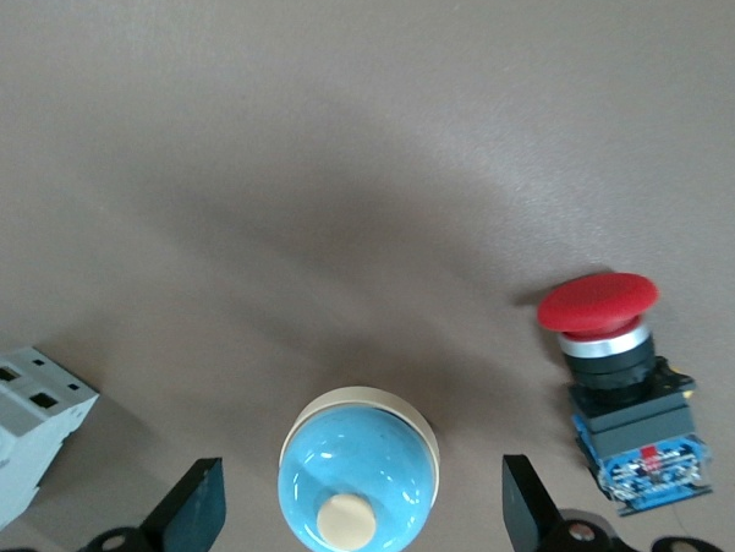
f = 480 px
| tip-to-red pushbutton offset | 76 millimeters right, 57 millimeters up and 10 millimeters back |
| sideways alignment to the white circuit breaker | 122 millimeters left |
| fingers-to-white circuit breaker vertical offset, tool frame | 16 millimeters up |
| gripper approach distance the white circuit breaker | 18 millimeters |
